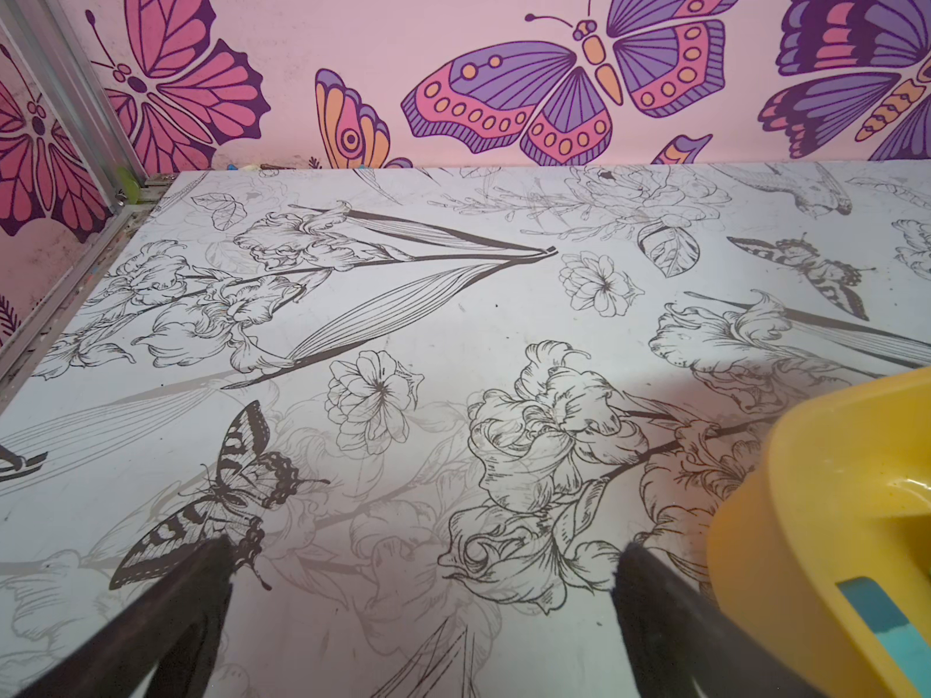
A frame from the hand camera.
Prompt: What's the along-axis gap between the gripper tips and the yellow tray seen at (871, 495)? Reply in plain English.
Response: 6.8 centimetres along the approach axis.

Prompt: Do you need to move left to be aligned with the yellow tray? Write 1 for yes and 0 for no.
Response: 0

